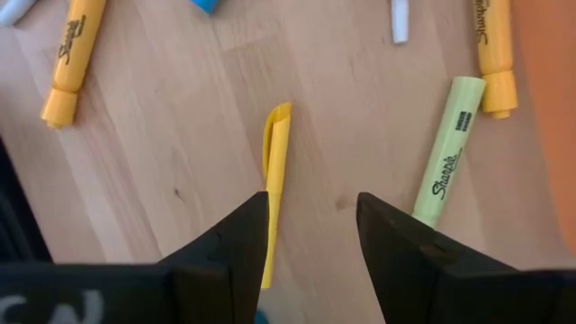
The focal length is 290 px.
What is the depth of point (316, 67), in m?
0.200
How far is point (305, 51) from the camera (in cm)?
19.9
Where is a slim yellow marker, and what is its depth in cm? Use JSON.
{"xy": [274, 171], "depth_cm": 20.3}
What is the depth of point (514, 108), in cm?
19.3
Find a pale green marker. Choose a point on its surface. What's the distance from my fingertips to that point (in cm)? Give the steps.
Where the fingertips would meet: at (317, 211), depth ≈ 10.9 cm
Pale green marker: at (447, 162), depth ≈ 18.7 cm
Forward = object depth - fingertip depth = 18.7 - 10.9 = 7.8 cm
Right of the fingertips ≈ 9.1 cm
Down from the fingertips ≈ -1.8 cm
Distance = sqrt(forward^2 + right^2 + down^2) = sqrt(7.8^2 + 9.1^2 + (-1.8)^2) = 12.1 cm
